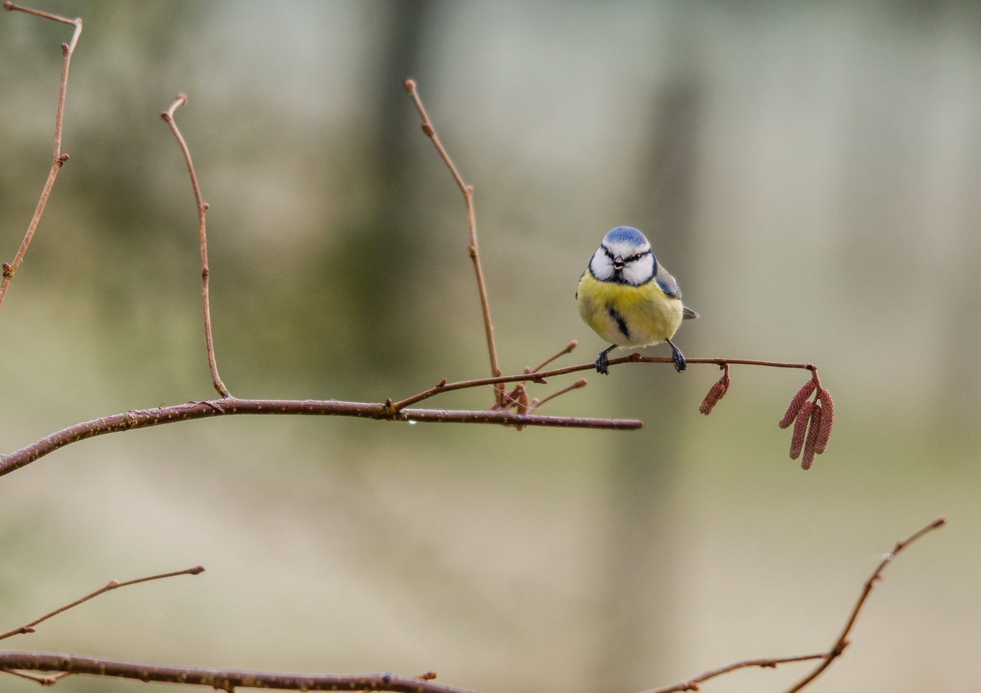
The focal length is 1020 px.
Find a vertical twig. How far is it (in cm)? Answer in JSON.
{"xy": [473, 235], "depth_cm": 44.3}
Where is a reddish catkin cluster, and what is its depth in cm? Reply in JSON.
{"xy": [809, 423], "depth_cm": 40.7}
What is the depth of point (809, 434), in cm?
40.3
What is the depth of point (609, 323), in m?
0.60
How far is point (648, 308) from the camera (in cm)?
59.2
